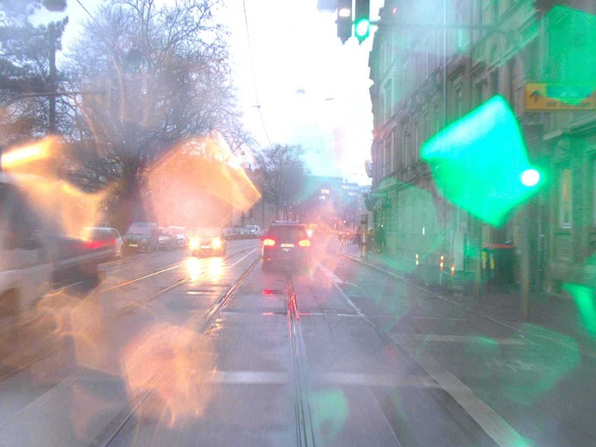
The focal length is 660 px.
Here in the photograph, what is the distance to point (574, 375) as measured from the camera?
24.5ft

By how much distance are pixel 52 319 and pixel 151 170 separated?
156 ft

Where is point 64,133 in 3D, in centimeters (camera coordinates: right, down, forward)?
(-1107, -408, 3163)

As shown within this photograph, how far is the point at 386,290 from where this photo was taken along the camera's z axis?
57.3ft

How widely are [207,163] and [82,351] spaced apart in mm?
60171

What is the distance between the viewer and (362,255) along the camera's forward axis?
3815 centimetres

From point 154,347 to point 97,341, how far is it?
42.4 inches

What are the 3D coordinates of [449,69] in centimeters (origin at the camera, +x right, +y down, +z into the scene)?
(283, -273, 1229)

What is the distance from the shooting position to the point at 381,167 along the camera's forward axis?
47.6 metres

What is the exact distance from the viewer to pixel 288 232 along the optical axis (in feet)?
77.7

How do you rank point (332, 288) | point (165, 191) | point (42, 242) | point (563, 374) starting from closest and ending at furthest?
point (563, 374)
point (42, 242)
point (332, 288)
point (165, 191)

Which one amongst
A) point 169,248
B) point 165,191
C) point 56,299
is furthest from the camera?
point 165,191

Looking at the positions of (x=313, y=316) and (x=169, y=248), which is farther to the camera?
(x=169, y=248)

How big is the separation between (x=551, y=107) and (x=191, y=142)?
139 ft

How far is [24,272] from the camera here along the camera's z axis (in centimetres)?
808

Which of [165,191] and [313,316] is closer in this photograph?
[313,316]

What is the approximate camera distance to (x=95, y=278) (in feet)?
37.0

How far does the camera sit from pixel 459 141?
12.6 meters

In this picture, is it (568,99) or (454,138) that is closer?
(568,99)

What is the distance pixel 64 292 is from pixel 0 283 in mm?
1747

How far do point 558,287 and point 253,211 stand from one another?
36.0ft

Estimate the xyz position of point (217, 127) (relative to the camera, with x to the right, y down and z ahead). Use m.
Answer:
(-6.76, -7.61, 55.51)

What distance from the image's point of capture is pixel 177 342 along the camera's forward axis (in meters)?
9.04
